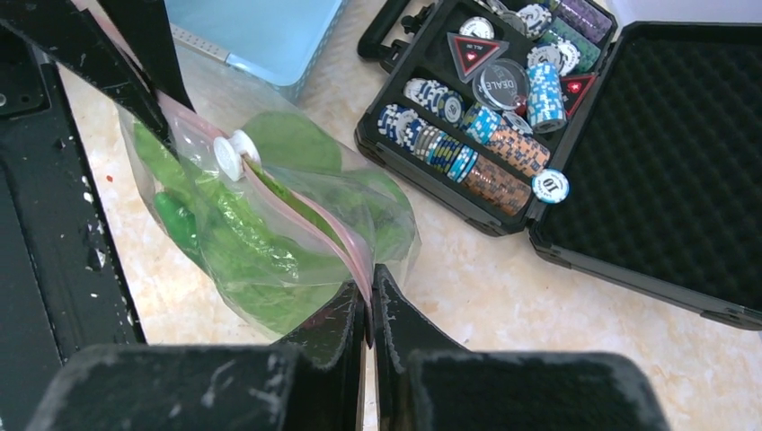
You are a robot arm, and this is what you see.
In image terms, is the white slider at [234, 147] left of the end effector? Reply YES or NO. YES.
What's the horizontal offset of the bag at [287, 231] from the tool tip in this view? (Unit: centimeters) Left by 2.9 cm.
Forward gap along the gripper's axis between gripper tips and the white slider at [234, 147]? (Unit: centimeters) Approximately 2.2 cm.
